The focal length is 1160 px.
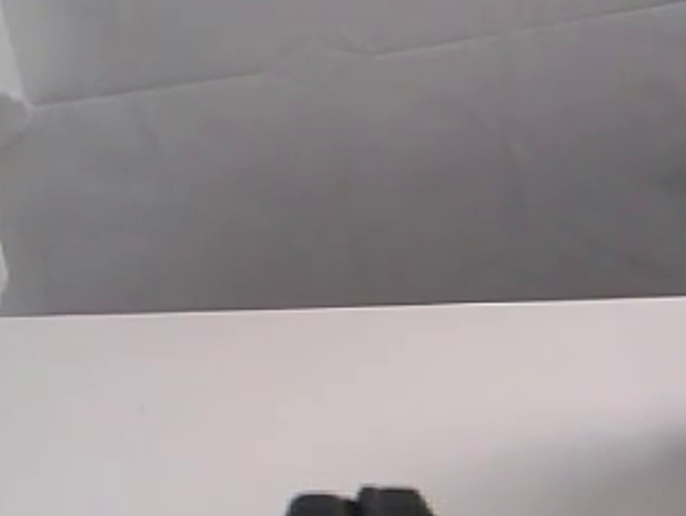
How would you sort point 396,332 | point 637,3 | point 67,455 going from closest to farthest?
point 67,455 → point 396,332 → point 637,3

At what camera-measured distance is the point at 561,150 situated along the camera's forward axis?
2.786 feet

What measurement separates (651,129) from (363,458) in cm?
42.0

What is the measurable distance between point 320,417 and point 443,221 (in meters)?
0.336

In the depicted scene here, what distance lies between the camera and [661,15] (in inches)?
32.02

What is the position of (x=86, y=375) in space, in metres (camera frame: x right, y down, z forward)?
(-0.141, 0.064, 0.636)

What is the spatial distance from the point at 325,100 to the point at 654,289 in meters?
0.288

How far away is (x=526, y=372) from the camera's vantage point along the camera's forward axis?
586 millimetres

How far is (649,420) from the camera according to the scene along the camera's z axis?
53.2 centimetres

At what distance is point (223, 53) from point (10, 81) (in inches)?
6.01

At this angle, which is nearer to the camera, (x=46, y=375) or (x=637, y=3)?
(x=46, y=375)

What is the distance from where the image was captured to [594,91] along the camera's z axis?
32.82 inches

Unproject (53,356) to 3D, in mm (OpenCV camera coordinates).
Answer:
(-165, 56, 662)

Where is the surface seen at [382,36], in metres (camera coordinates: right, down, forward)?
(0.027, -0.155, 0.825)

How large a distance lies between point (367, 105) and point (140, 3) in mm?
174

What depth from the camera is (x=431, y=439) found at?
53.6cm

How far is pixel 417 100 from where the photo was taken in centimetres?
84.2

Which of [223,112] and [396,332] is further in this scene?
[223,112]

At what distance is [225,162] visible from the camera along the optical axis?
866 mm

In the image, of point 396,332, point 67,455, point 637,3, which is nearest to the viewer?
point 67,455

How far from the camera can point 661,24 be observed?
815mm

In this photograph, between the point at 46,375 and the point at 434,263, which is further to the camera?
the point at 434,263

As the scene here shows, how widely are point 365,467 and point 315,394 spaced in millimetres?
77
